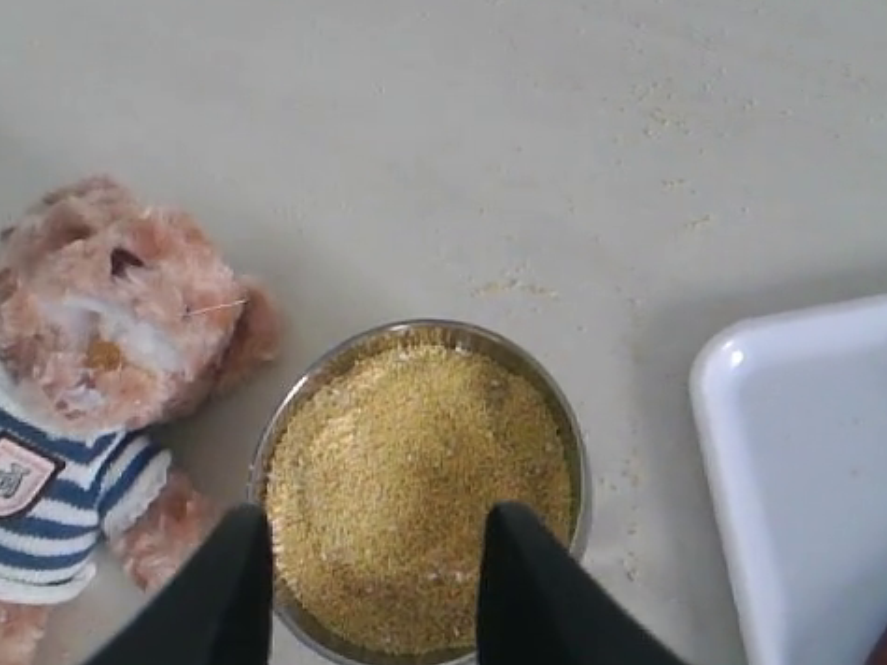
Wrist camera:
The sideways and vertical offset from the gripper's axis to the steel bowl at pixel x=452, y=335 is 1.3 inches to the right and 2.6 inches down.
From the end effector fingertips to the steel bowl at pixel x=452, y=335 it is 10.5 inches.
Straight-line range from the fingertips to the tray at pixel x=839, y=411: 12.5 inches.
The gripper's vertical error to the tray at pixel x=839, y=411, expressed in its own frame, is 3.7 inches down.
